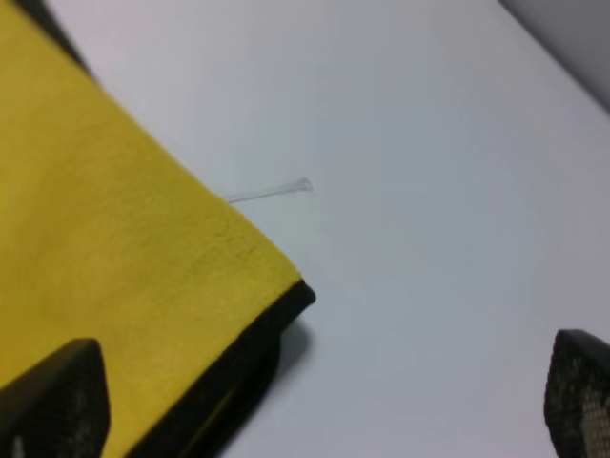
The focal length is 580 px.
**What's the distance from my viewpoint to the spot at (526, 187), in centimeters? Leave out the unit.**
30.8

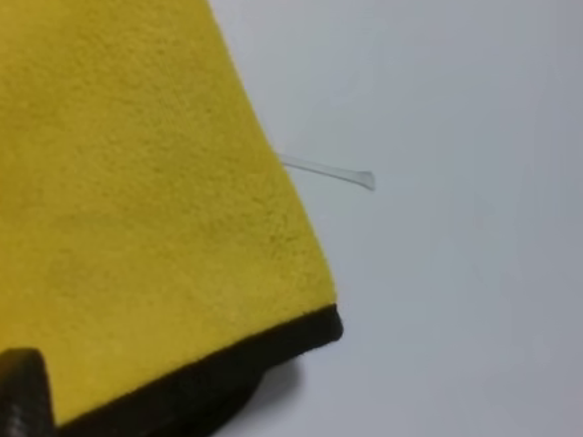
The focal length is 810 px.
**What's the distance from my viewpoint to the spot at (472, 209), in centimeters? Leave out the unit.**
29.0

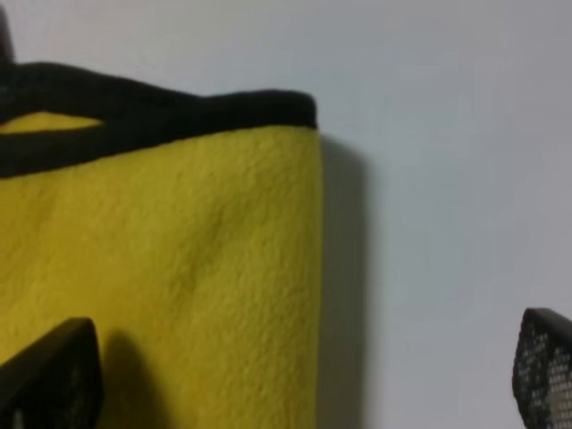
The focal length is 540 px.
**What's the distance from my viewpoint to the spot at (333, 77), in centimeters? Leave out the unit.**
15.7

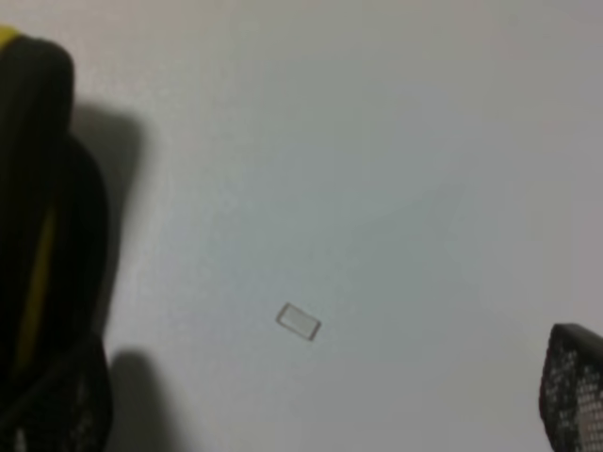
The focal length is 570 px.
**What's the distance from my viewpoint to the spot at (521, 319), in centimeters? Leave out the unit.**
13.3

